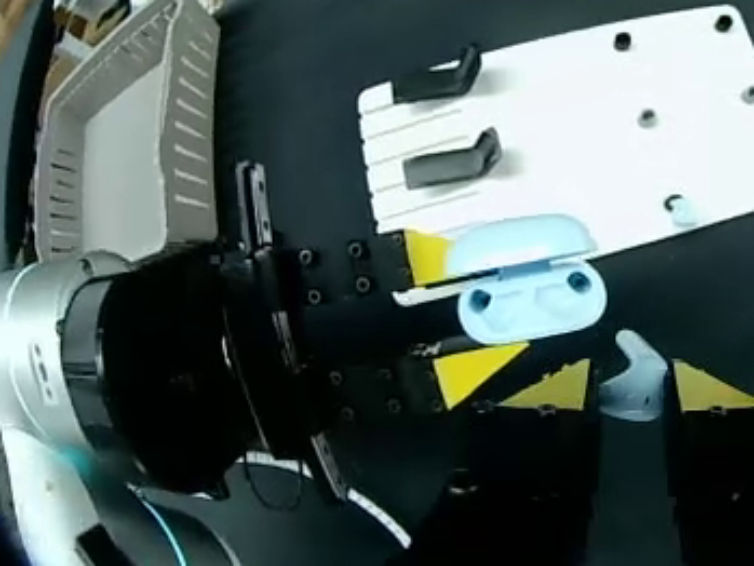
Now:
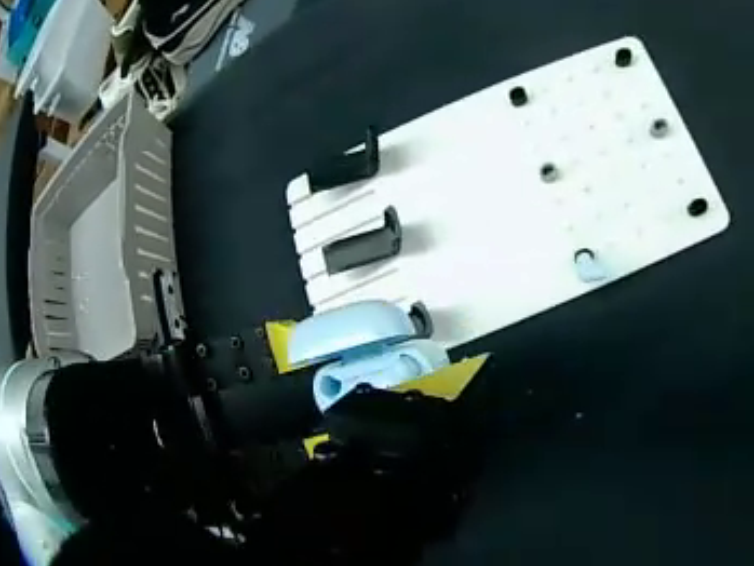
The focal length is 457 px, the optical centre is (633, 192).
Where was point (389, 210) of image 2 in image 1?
[489, 131]
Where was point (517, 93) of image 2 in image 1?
[622, 38]
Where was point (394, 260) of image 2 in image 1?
[477, 182]
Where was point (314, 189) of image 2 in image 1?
[396, 100]
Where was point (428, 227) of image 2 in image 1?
[517, 154]
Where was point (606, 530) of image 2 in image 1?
[647, 473]
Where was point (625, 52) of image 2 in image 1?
[726, 19]
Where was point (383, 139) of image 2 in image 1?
[485, 58]
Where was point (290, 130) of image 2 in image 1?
[357, 41]
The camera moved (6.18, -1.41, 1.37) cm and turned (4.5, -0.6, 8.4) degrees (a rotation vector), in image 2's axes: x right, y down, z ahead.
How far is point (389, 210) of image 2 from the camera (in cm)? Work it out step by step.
In image 1: (489, 131)
Lens distortion: too large to triangulate
Depth by eye ≈ 24.7 cm
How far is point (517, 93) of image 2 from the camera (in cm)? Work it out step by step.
In image 1: (622, 38)
Lens distortion: small
With the camera's turn undone = (622, 38) rotated by (-4.5, 0.6, -8.4) degrees = (608, 80)
Shift in x = 608 - 517 = 91 px
Pixels from centre = 608 - 633 = -25 px
Depth = (focal length × move right - pixels from centre × move ahead) / shift = (457 × 6.18 - (-25) × 1.37) / 91 = (2824.26 - (-34.25)) / 91 = 2858.51 / 91 = 31.4 cm
